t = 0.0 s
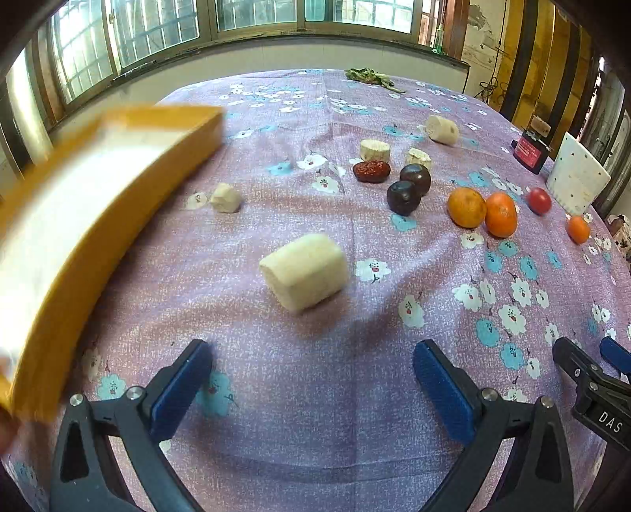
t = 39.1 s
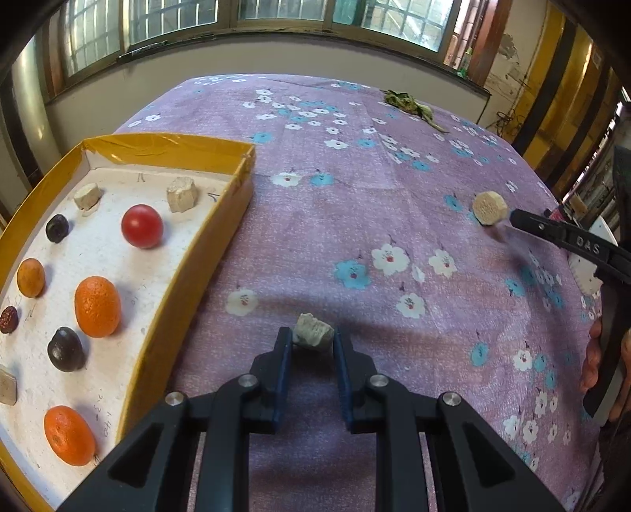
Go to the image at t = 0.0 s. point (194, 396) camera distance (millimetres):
82
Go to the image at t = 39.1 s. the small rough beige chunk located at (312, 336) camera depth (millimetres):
111
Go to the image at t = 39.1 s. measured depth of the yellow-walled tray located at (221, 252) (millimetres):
140
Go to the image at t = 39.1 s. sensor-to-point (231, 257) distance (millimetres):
151
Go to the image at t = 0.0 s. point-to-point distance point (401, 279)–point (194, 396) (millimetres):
120
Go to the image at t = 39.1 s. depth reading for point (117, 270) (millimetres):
128
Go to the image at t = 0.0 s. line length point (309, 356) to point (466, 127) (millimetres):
425
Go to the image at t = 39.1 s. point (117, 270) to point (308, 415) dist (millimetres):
153
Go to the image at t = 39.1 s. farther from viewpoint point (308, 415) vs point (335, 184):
point (335, 184)
